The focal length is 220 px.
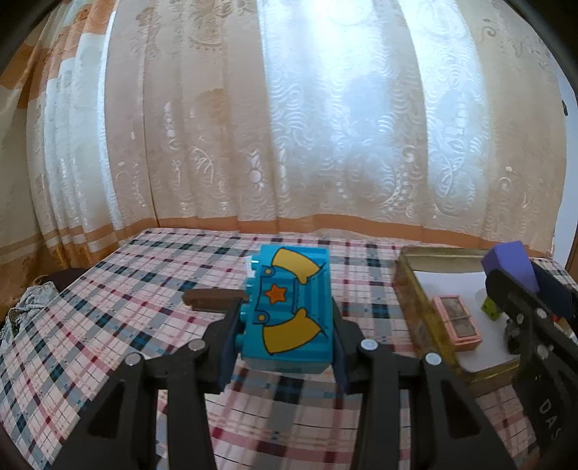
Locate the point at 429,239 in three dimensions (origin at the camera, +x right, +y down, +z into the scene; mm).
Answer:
(289, -16, 365)

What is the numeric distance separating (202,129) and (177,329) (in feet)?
1.171

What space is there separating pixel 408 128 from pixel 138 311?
47.8cm

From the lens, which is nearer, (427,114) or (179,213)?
(427,114)

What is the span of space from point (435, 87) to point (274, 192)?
1.182ft

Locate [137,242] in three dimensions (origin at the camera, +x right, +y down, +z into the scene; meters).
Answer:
(-0.337, -0.012, 0.434)

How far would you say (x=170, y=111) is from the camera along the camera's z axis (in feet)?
1.146

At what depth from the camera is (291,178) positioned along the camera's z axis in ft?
1.226

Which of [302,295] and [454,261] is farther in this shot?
[454,261]

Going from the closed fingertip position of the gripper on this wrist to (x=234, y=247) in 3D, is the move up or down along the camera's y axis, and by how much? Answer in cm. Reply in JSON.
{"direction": "up", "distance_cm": 3.5}

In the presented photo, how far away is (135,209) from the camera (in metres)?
0.471

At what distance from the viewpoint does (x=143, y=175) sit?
431mm

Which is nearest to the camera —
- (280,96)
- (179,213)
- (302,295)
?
(302,295)

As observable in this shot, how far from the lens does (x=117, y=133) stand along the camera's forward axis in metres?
0.361

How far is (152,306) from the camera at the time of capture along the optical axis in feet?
0.816

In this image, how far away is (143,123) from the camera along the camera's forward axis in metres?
0.369

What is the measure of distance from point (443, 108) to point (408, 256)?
27.0 centimetres

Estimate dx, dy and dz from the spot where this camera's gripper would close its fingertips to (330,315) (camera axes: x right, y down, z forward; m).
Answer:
(0.022, -0.004, -0.035)

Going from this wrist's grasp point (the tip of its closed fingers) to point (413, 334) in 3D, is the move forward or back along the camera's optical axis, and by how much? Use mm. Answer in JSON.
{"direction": "forward", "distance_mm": 56}

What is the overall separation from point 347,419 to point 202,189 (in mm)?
449

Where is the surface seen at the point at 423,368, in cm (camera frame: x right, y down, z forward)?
(5.2, 4.4, 5.9)

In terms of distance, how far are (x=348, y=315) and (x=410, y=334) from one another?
75 mm

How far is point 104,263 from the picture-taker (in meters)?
0.351

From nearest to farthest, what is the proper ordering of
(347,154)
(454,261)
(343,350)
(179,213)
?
1. (343,350)
2. (454,261)
3. (347,154)
4. (179,213)

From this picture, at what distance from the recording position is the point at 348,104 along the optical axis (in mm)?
315

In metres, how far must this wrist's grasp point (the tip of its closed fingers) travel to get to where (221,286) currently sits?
0.180

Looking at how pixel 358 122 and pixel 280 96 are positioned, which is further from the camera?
pixel 358 122
